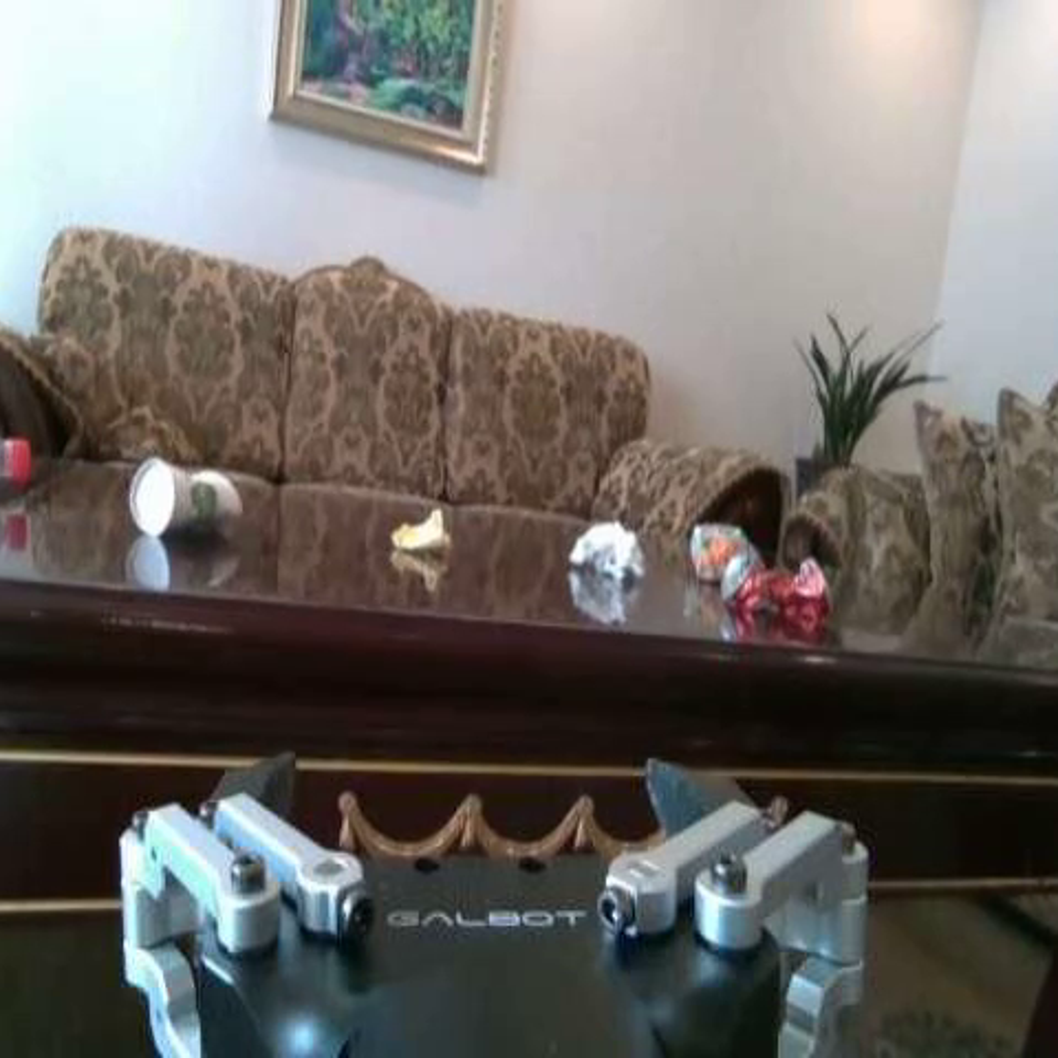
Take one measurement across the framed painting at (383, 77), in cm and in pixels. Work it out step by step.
Actual size ≈ 81.3 cm
Opposite edges: (273, 68), (497, 87)
Size in the image = √((497 − 273)² + (87 − 68)²) = 225 px
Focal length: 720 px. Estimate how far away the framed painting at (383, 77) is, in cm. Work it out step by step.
Depth = focal length × actual size ÷ size in the image = 720 × 81.3 ÷ 225 = 260.2 cm
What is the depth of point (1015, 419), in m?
1.669
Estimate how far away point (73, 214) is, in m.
2.385
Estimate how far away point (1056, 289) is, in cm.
279.5
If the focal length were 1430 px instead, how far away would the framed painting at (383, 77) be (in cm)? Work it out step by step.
Depth = focal length × actual size ÷ size in the image = 1430 × 81.3 ÷ 225 = 516.7 cm
